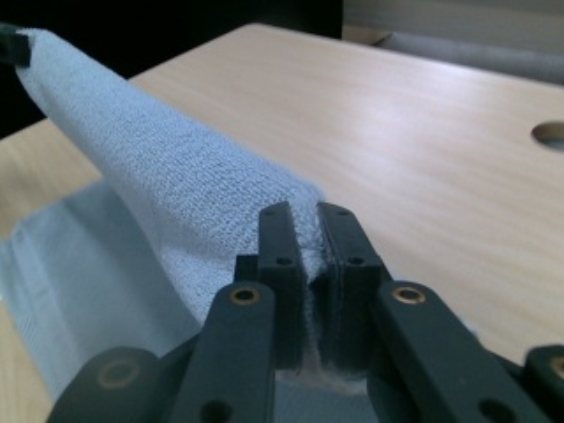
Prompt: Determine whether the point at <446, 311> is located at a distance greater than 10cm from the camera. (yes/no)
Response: No.

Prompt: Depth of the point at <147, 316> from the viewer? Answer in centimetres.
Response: 27.0

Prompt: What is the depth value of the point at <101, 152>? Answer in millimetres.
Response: 183

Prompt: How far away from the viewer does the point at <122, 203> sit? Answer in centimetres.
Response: 36.8

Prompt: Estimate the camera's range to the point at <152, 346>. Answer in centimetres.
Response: 25.1

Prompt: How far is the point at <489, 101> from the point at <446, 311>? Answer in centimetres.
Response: 40.6

